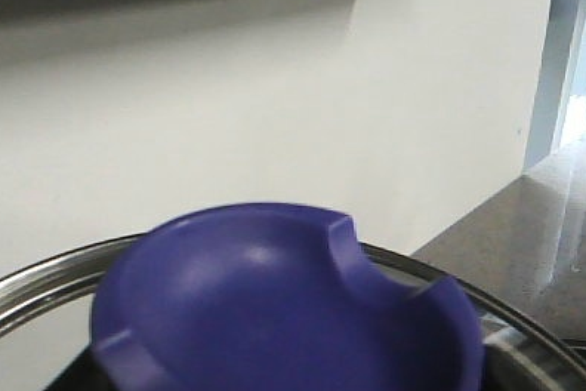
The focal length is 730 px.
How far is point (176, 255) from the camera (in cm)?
13.0
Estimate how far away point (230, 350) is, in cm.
11.9
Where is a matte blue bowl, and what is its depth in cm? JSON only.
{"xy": [253, 338], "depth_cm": 12.2}
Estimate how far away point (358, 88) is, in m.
0.537
